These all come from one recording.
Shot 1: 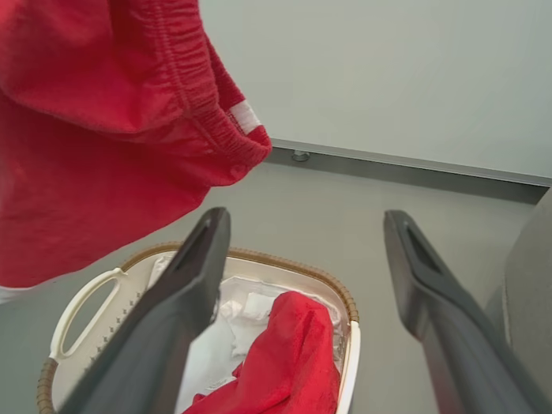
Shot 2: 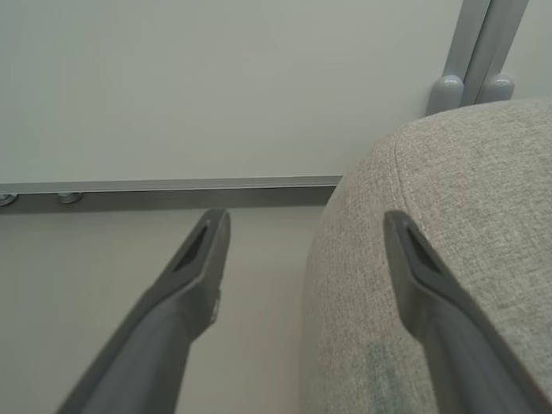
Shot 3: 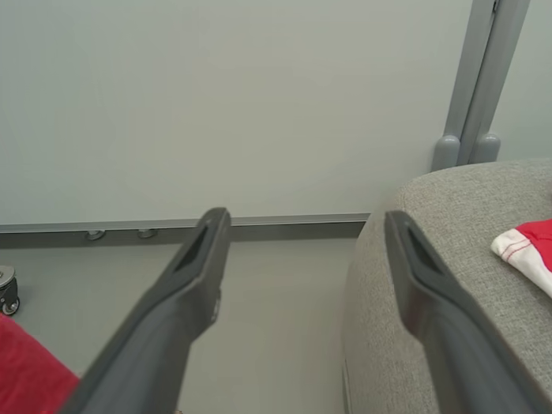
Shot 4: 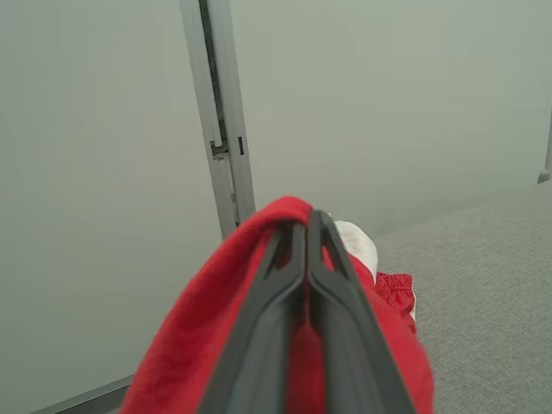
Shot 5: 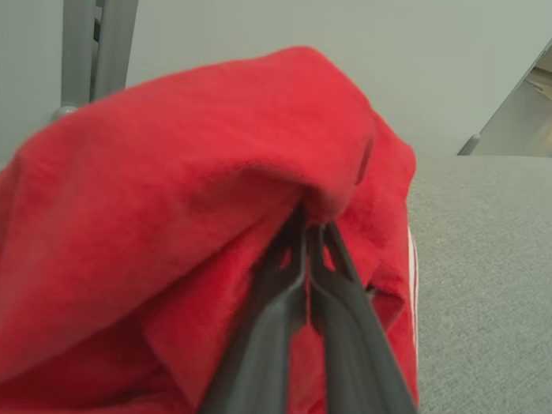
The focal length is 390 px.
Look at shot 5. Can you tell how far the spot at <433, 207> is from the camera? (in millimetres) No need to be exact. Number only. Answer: 377
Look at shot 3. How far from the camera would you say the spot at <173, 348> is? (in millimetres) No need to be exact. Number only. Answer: 78
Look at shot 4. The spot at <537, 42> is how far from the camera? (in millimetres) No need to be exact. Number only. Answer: 985
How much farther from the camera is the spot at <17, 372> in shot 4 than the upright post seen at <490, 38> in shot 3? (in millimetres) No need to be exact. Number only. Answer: 186
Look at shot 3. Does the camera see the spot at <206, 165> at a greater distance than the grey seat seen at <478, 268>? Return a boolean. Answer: true
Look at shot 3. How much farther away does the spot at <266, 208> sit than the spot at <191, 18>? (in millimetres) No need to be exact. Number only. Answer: 200
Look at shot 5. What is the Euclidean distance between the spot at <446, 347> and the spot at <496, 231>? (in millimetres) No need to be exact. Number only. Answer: 191
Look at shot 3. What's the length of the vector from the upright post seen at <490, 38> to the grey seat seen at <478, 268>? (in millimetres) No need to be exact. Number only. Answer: 416
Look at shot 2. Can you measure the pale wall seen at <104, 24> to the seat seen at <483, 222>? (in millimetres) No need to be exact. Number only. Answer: 424
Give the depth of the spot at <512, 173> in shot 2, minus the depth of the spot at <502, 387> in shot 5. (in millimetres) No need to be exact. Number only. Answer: -79
